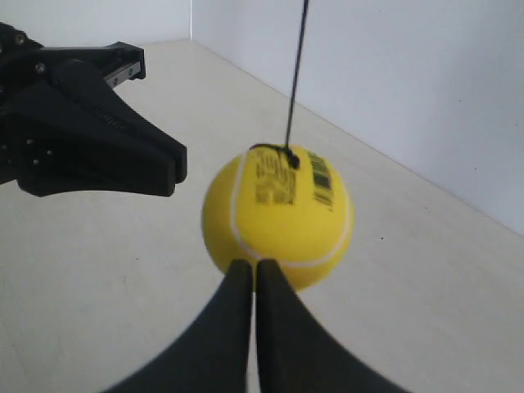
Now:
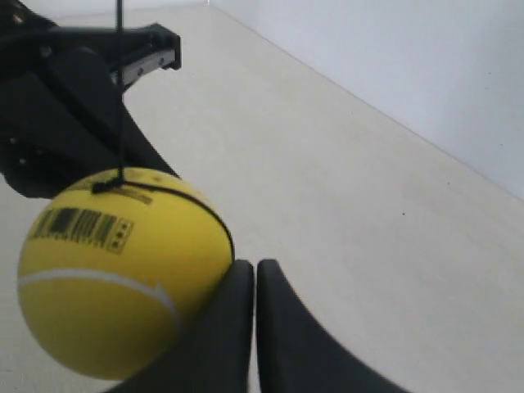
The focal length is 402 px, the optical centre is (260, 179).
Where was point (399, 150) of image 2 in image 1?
[378, 176]
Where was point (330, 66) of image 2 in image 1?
[309, 97]
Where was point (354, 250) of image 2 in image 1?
[335, 277]
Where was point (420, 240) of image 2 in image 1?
[401, 264]
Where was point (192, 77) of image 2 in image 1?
[175, 110]
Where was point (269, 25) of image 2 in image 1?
[250, 60]
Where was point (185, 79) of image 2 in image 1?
[168, 112]
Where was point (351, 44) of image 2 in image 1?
[328, 76]
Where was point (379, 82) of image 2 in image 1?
[356, 111]
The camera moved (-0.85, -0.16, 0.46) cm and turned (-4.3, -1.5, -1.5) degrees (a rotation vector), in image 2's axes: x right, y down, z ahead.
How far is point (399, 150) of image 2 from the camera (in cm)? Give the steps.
In image 1: (378, 176)
Lens distortion: small
With the camera's turn undone = (378, 176) rotated by (4.3, 1.5, 1.5) degrees = (390, 149)
Disparity in x = 390 − 399 = -9 px, too small to triangulate
Estimated depth ≈ 50.9 cm
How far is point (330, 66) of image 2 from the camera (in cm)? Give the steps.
In image 1: (309, 97)
Lens distortion: small
With the camera's turn undone = (309, 97) rotated by (4.3, 1.5, 1.5) degrees = (323, 66)
Disparity in x = 323 − 330 = -7 px, too small to triangulate
Estimated depth ≈ 62.8 cm
